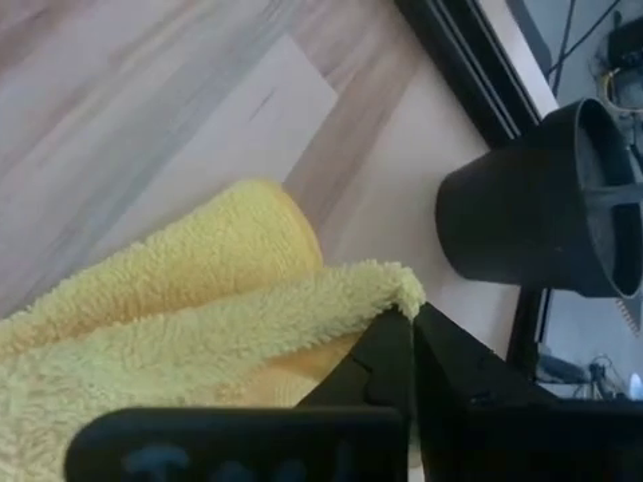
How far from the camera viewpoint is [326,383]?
0.065m

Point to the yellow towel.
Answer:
(381, 289)

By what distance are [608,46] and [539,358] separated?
4.450m

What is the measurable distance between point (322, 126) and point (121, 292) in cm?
13.5

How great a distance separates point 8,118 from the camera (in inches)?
5.74

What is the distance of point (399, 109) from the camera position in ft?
0.925

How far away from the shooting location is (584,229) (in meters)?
0.206

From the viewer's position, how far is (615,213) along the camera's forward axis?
27.1cm

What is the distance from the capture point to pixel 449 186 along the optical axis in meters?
0.290

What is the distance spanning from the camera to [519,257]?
246 millimetres

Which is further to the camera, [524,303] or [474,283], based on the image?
[524,303]

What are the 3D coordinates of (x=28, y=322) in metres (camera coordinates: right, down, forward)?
(-0.084, 0.024, 0.132)

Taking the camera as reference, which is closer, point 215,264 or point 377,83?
point 215,264

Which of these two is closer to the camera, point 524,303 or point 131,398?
point 131,398

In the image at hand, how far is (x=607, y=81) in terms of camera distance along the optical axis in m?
3.552

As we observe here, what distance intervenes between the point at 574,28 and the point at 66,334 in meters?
3.919

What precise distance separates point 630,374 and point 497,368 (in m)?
3.690

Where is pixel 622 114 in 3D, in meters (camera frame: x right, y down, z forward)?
(2.617, -1.104, 3.557)
